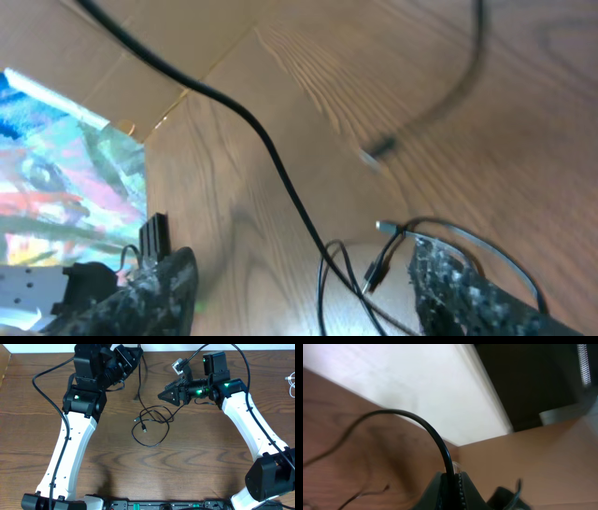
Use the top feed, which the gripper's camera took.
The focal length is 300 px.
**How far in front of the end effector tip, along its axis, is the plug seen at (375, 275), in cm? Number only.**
17.9

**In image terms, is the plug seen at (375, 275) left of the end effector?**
No

